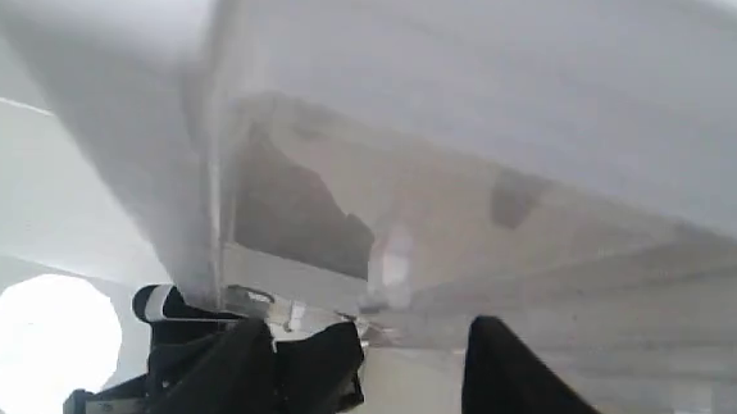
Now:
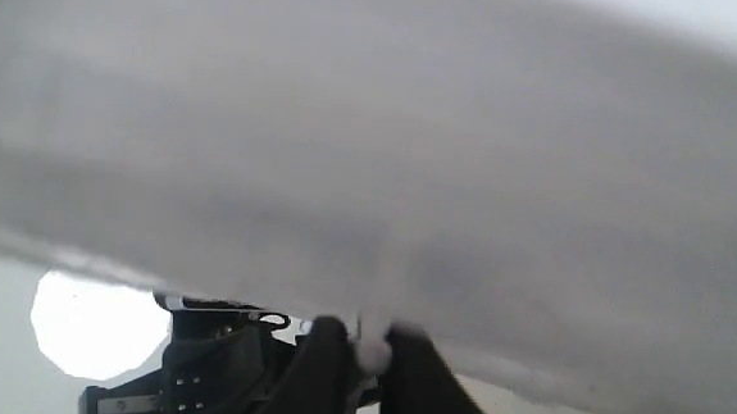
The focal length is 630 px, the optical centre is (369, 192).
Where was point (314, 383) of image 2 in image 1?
on the gripper
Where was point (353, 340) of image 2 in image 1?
on the gripper
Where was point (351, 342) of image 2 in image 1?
on the gripper
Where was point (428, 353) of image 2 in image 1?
on the gripper
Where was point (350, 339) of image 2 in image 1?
on the gripper
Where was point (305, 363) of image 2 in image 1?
on the gripper
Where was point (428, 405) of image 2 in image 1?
on the gripper
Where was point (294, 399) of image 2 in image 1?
on the gripper
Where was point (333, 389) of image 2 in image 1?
on the gripper
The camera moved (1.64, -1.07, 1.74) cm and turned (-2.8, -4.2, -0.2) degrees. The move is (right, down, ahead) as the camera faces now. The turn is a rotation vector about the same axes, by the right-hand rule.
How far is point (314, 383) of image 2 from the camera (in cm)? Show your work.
Same point in image 1: it moves with the camera, so can't triangulate
Depth ~ 9.0 cm
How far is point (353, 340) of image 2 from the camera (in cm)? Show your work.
Same point in image 1: it moves with the camera, so can't triangulate
Depth ~ 10.5 cm
